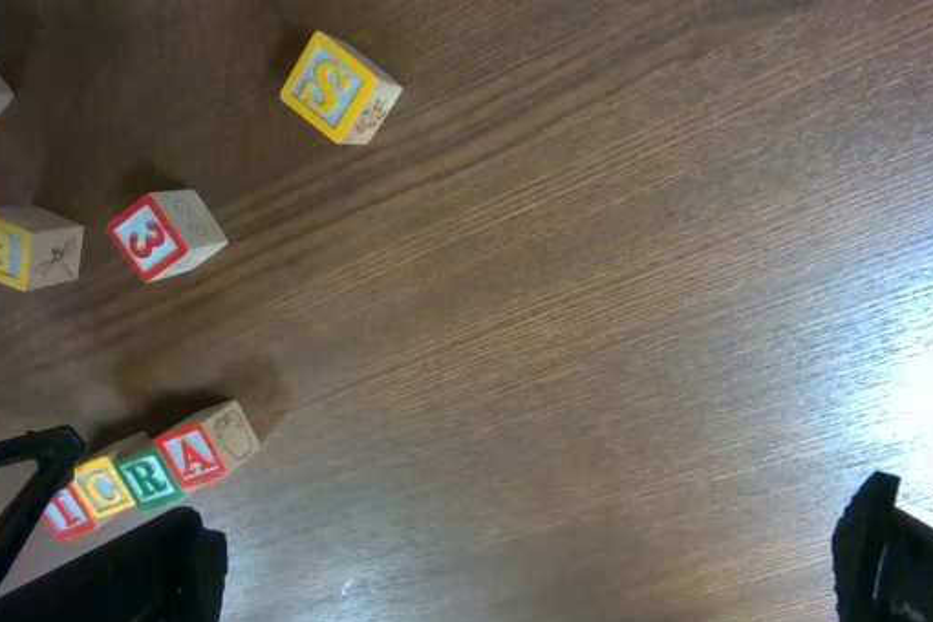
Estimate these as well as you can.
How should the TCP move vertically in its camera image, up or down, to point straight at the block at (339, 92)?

up

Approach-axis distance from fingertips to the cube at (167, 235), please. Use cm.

17.8

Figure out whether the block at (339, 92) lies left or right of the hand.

left

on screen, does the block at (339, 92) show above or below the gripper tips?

above

